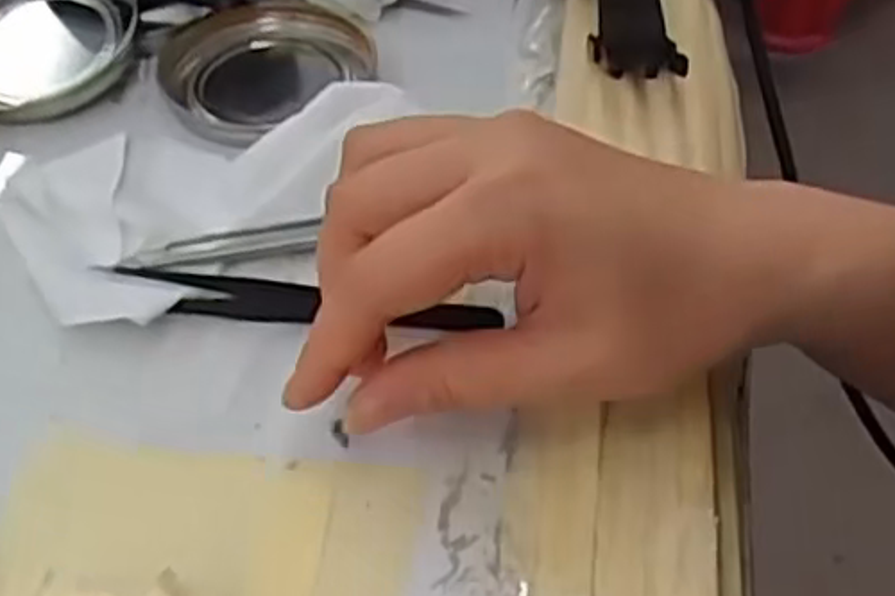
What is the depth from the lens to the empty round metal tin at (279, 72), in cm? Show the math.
Edge pixels: (181, 120), (361, 27)
Actual size across the view: about 7.6 cm
Size in the image = sqrt((361 - 181)^2 + (120 - 27)^2) = 203 px
Focal length: about 1070 px
Distance from the camera = focal length * actual size / size in the image = 1070 * 7.6 / 203 = 40.1 cm
